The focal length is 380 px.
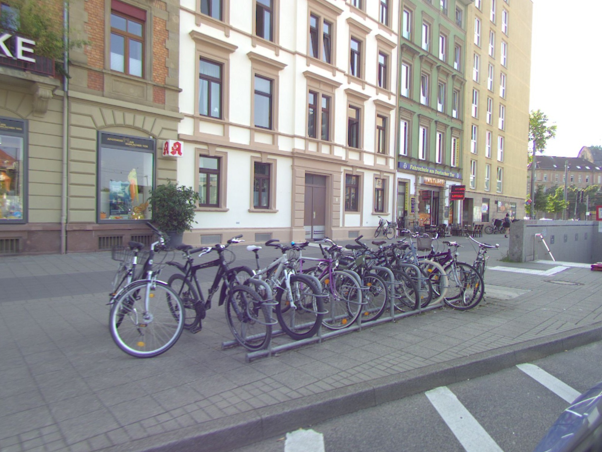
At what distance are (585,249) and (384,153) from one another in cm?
1037

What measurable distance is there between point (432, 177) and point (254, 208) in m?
14.8

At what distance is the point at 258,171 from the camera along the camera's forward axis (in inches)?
765

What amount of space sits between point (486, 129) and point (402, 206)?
44.5 ft

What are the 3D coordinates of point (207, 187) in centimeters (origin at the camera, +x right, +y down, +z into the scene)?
(-356, -142, 1417)

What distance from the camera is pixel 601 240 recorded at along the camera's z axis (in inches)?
792

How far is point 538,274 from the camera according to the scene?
9.87m

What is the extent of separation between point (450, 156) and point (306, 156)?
14.9 metres

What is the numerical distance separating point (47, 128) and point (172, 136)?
3.76 meters

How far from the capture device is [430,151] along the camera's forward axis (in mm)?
26582

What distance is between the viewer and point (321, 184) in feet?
61.1

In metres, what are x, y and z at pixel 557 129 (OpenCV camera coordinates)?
(34.21, -12.42, 53.13)

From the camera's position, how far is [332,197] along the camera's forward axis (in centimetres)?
1879

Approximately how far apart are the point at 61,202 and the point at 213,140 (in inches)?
218

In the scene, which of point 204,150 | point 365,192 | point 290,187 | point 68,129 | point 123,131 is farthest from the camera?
point 365,192

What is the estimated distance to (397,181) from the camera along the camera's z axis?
2308 cm

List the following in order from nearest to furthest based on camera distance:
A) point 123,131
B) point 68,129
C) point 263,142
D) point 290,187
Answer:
point 68,129 < point 123,131 < point 263,142 < point 290,187

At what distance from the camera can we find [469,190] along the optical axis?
3028cm

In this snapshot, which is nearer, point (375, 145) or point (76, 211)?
point (76, 211)

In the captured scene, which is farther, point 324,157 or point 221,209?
point 324,157

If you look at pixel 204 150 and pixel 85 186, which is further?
pixel 204 150

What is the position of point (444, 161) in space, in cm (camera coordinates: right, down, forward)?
(1009, -438, 2749)

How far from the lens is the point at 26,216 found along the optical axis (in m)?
9.90
